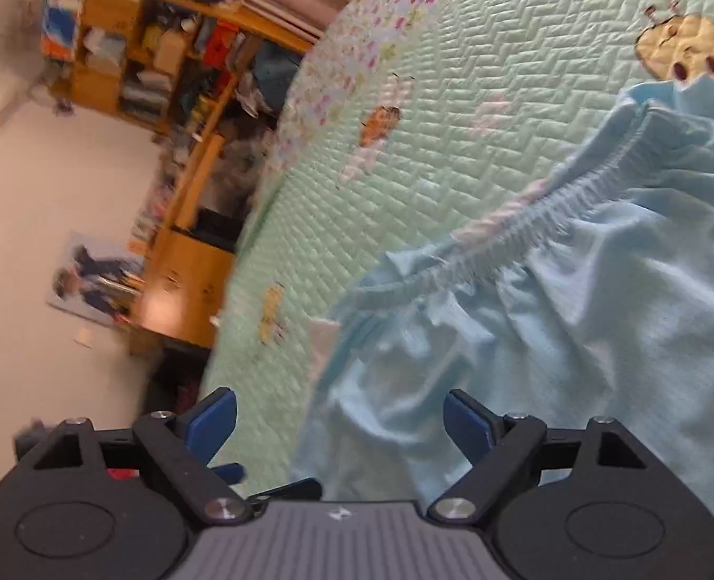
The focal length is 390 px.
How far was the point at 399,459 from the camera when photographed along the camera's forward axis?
8.99 inches

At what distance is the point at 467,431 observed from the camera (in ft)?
0.365

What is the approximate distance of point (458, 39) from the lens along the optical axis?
0.377m

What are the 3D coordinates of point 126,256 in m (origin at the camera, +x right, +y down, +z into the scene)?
(-1.147, -0.175, 1.713)

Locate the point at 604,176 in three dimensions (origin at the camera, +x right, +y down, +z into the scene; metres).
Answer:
(0.128, -0.059, 0.168)

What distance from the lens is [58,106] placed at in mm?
1726

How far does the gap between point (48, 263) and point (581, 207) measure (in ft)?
6.882

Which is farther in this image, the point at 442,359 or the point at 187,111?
the point at 187,111

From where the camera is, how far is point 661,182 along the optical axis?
0.140 m

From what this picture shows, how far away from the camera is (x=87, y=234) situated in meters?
1.634

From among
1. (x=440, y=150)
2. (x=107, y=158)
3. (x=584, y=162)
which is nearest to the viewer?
(x=584, y=162)

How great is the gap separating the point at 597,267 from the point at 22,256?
7.125 feet

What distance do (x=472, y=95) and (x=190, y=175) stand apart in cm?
150.9

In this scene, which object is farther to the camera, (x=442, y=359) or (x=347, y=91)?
(x=347, y=91)

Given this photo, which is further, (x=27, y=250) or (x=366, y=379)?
(x=27, y=250)

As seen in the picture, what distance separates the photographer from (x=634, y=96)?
157 mm

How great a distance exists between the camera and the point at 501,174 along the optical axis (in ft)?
0.859

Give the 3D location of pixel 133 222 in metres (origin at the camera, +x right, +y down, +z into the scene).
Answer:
(-1.184, -0.368, 1.834)

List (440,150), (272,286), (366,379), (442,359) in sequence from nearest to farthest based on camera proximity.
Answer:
(442,359)
(366,379)
(440,150)
(272,286)

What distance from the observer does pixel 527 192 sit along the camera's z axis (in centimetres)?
21.9

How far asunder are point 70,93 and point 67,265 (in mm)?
1205

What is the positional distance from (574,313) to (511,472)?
4.92 inches

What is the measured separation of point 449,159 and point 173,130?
7.299 feet
